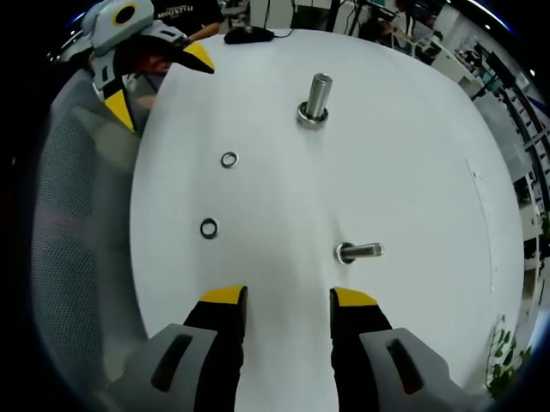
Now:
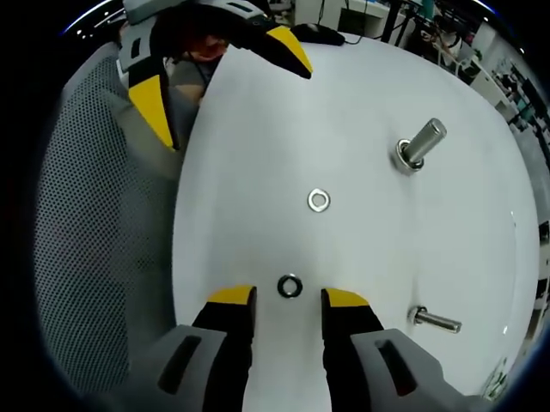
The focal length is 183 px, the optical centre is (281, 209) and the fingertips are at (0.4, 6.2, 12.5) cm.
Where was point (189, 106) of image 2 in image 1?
[143, 112]
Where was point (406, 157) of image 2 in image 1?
[308, 114]
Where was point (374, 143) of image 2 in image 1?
[283, 111]
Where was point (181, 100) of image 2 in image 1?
[139, 109]
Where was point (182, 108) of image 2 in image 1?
[139, 114]
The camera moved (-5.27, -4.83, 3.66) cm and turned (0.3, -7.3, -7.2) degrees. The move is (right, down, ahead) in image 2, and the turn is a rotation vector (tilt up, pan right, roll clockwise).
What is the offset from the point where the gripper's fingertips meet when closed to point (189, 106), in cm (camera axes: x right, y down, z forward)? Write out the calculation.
Match in image 1: (143, 112)
Lens distortion: too large to triangulate
Depth by eye ≈ 17.7 cm
Right of the camera ≈ -11.3 cm
Down from the camera ≈ -12.7 cm
From the fingertips = (right, down, depth) − fingertips = (-11.3, -12.7, 17.7) − (0.4, 6.2, 12.5) = (-11.7, -18.9, 5.2) cm
Would the fingertips close on that exact spot? no
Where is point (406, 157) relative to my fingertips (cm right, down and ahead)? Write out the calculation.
Match in image 1: (308, 114)
Lens distortion: too large to triangulate
Depth by eye ≈ 13.9 cm
Right of the camera ≈ 11.9 cm
Down from the camera ≈ -5.0 cm
From the fingertips = (right, down, depth) − fingertips = (11.9, -5.0, 13.9) − (0.4, 6.2, 12.5) = (11.5, -11.2, 1.4) cm
Would the fingertips close on that exact spot? no
